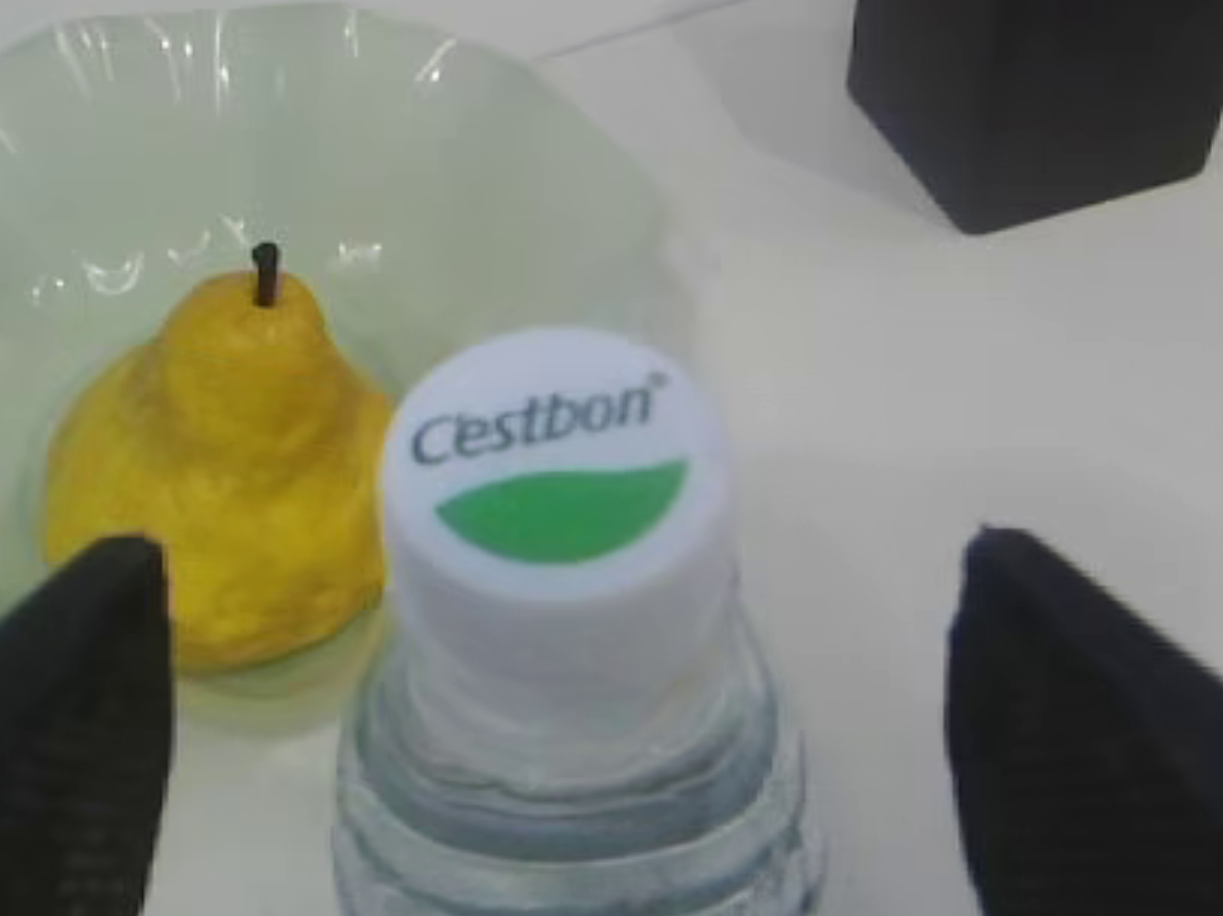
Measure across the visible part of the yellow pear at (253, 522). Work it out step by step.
True size ≈ 6.8 cm
Edges: (124, 355), (335, 628)
Apparent size = √((335 − 124)² + (628 − 355)²) = 345 px
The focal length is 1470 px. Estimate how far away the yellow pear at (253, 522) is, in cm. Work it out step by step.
Depth = focal length × true size ÷ apparent size = 1470 × 6.8 ÷ 345 = 29.0 cm
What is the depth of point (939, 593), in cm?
31.6
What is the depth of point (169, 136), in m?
0.389
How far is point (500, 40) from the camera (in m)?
0.467
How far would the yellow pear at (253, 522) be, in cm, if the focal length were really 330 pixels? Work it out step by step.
Depth = focal length × true size ÷ apparent size = 330 × 6.8 ÷ 345 = 6.5 cm
